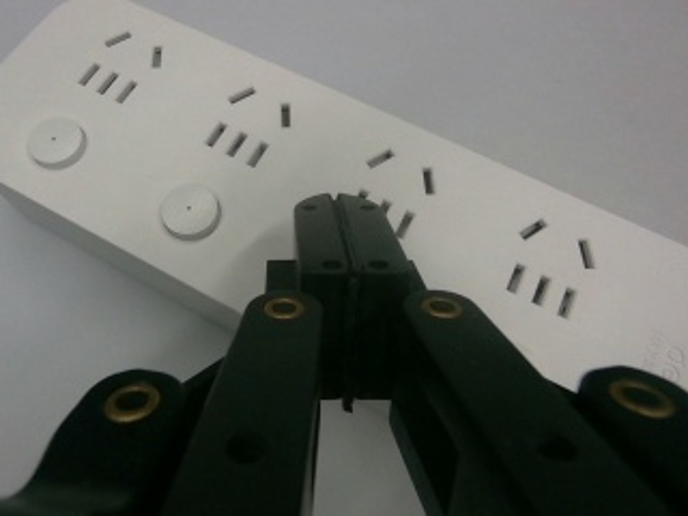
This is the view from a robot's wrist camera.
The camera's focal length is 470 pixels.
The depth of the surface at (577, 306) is 12 cm.
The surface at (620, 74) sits 18 cm from the camera.
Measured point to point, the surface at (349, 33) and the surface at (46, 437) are 17 cm apart.
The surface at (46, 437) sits 12 cm from the camera.
